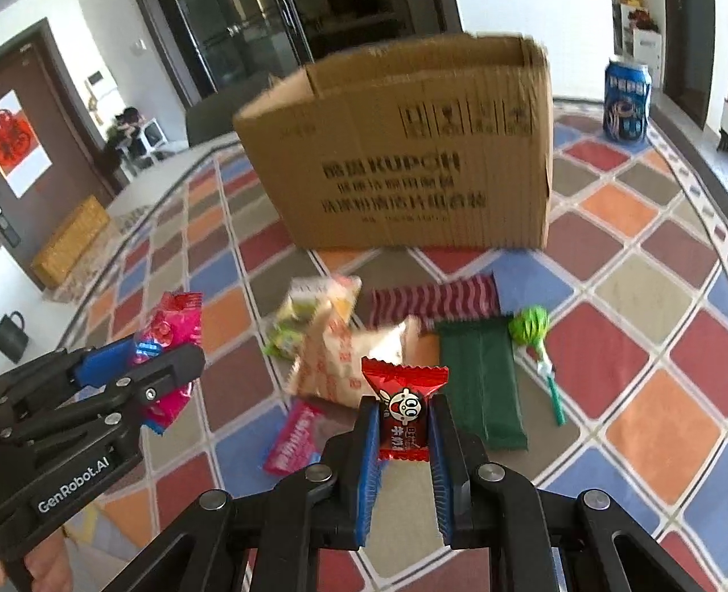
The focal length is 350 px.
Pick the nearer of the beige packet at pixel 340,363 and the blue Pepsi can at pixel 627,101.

beige packet

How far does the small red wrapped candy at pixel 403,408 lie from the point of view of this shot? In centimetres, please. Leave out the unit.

11

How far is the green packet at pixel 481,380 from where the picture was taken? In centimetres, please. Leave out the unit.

19

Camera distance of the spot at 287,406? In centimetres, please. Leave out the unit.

24

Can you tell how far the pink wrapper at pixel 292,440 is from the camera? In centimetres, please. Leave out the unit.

20

